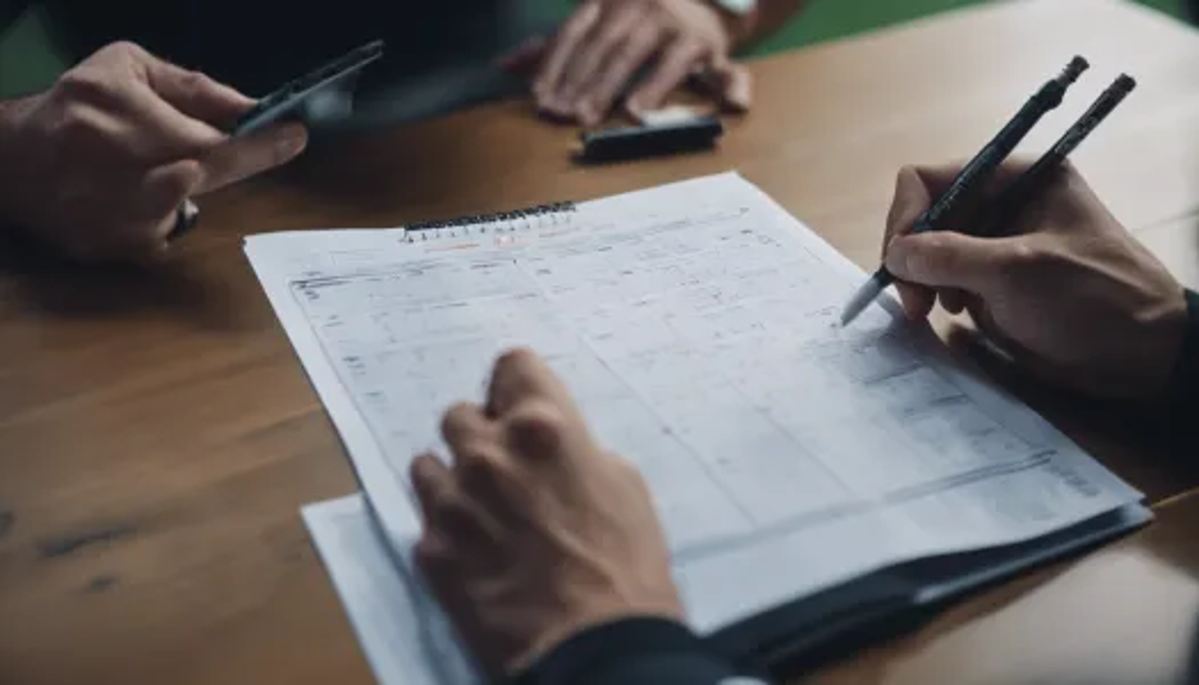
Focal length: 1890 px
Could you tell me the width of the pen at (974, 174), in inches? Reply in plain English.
Side to side, the width of the pen at (974, 174) is about 0.4 inches.
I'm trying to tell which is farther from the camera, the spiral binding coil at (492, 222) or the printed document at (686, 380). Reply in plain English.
Between the printed document at (686, 380) and the spiral binding coil at (492, 222), the one that lies farther from the camera is the spiral binding coil.
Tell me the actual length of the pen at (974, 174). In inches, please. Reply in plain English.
The span of the pen at (974, 174) along its longest direction is 5.2 inches.
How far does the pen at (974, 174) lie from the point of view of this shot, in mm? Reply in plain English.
In this image, the depth of the pen at (974, 174) is roughly 702 millimeters.
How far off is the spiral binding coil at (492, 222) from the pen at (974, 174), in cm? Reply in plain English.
Between the pen at (974, 174) and the spiral binding coil at (492, 222), the distance is 19.0 centimeters.
